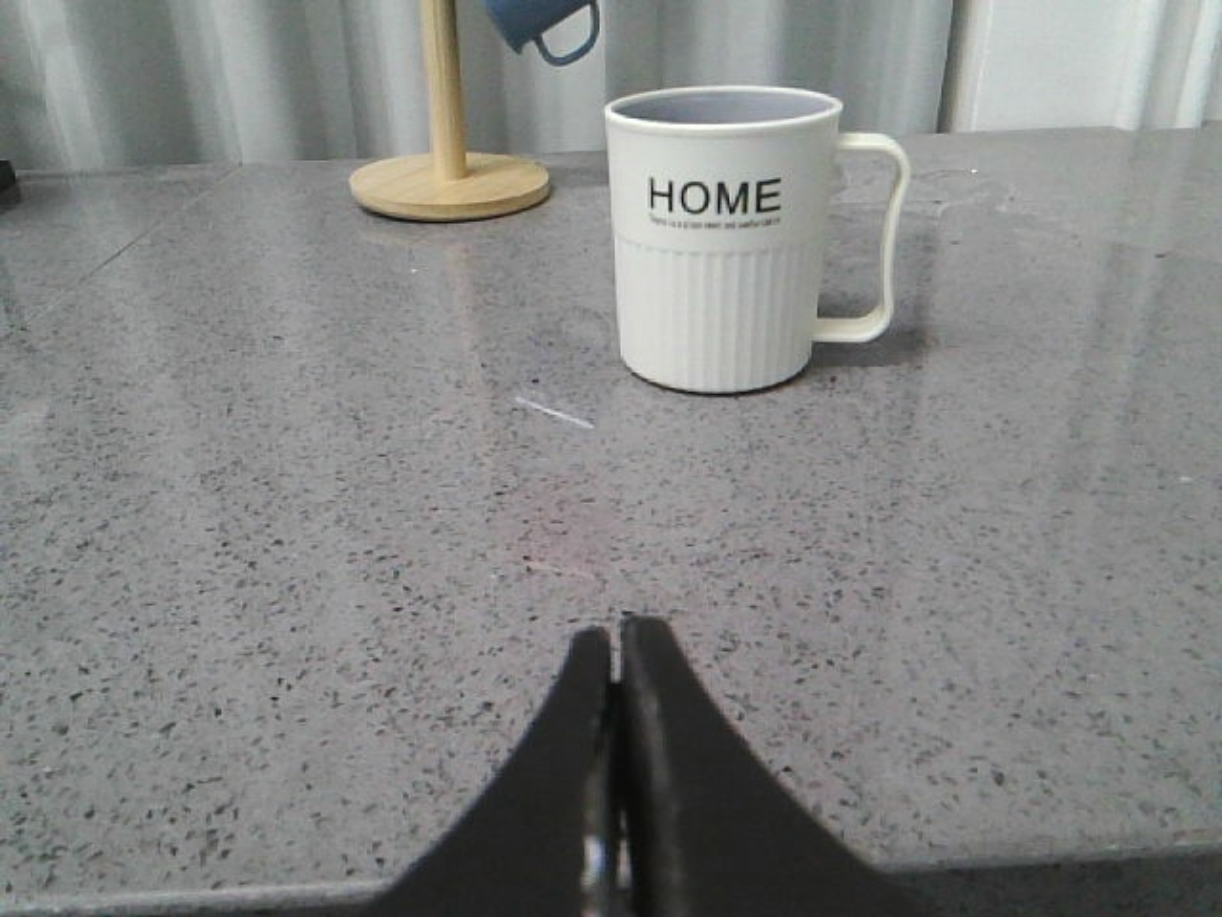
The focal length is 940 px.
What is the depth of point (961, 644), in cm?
22.6
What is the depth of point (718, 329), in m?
0.334
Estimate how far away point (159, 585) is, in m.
0.256
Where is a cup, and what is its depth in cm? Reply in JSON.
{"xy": [736, 237], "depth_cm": 31.8}
